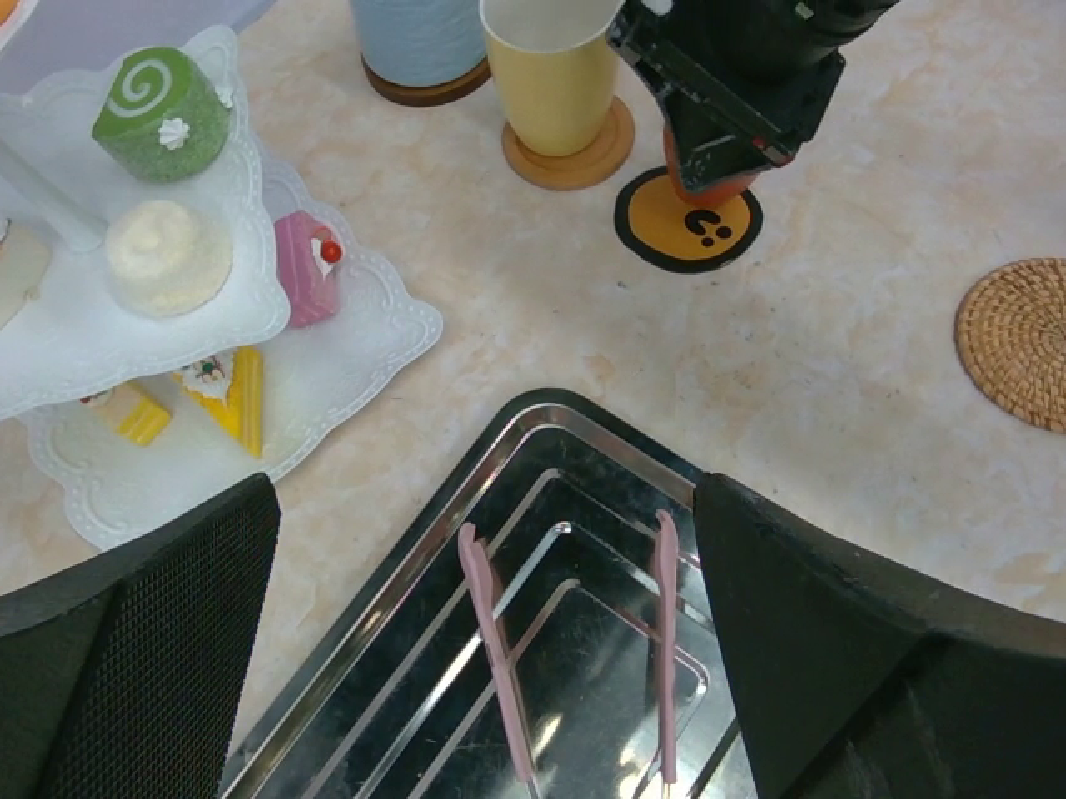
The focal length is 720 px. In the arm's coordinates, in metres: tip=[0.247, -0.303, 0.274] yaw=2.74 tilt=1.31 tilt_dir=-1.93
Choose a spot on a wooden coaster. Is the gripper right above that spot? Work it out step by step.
Wooden coaster: pixel (1063, 333)
Where the gripper would land: (564, 639)
Offset right in the picture ≈ 0.282 m
Offset up in the picture ≈ 0.154 m
Picture right, in the arm's axes = (cos(yaw), sin(yaw)) = (cos(2.74), sin(2.74)) = (-0.920, 0.391)
Picture up, in the arm's axes = (-sin(yaw), cos(yaw)) = (-0.391, -0.920)
Move = offset right * picture right + offset up * picture up = 0.282 * (-0.920, 0.391) + 0.154 * (-0.391, -0.920) = (-0.320, -0.031) m
New position = tip + move = (0.247, -0.303) + (-0.320, -0.031) = (-0.073, -0.334) m
Length of the move = sqrt((-0.320)^2 + (-0.031)^2) = 0.321 m
Lined up (within 0.02 m)? 0.321 >= 0.02, so no
